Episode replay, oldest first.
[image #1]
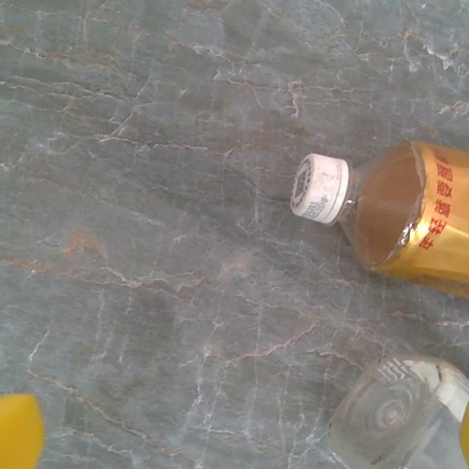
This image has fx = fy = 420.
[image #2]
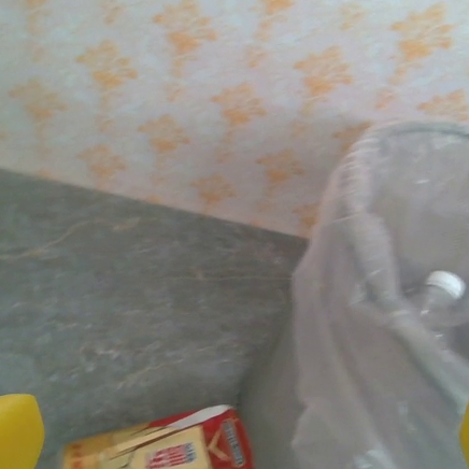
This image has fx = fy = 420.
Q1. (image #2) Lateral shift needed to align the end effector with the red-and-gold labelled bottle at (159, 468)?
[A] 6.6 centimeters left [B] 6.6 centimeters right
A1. A

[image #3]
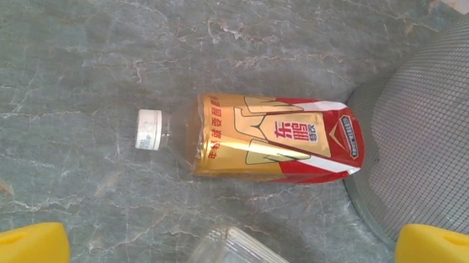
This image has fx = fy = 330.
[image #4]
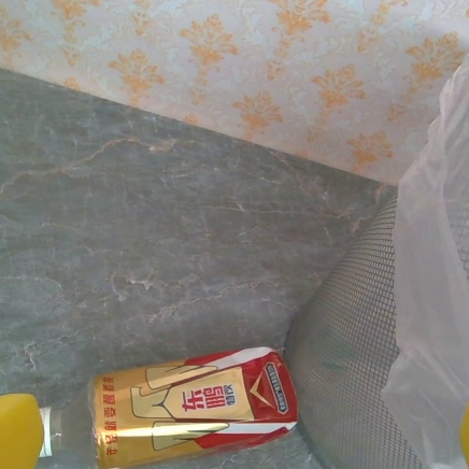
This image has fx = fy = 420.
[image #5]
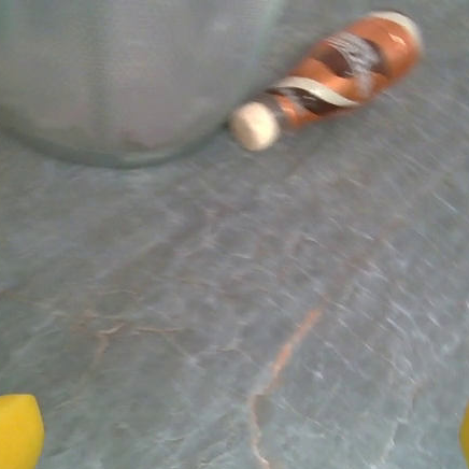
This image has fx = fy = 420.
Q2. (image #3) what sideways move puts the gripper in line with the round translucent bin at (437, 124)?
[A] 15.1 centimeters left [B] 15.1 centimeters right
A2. B

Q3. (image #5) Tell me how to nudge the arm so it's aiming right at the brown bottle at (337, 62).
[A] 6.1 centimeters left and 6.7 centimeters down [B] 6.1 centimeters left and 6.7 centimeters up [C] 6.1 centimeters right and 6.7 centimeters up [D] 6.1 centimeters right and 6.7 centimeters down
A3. C

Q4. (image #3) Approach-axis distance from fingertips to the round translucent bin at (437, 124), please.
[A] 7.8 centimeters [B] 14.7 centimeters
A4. B

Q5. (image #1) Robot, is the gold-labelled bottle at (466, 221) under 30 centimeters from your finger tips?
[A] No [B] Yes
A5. B

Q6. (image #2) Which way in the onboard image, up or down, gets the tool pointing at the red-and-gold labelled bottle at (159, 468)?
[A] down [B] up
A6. A

